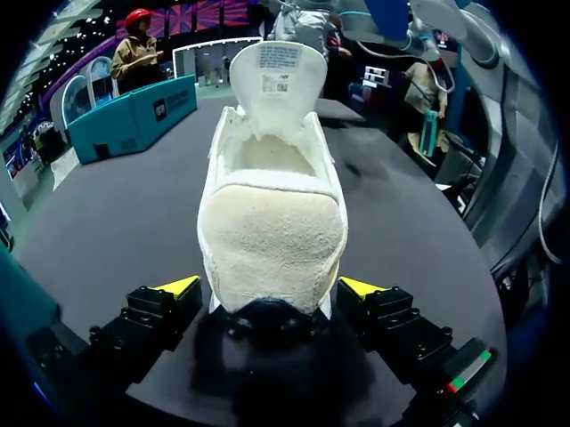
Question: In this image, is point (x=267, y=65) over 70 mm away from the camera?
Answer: Yes.

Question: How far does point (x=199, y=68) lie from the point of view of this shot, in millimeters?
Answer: I'd say 4442 mm.

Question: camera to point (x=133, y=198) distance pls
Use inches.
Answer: 8.7 in from the camera.

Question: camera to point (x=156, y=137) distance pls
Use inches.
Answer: 14.3 in from the camera.

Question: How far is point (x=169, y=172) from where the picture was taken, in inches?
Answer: Roughly 10.5 in from the viewpoint.

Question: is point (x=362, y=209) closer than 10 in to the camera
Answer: Yes.

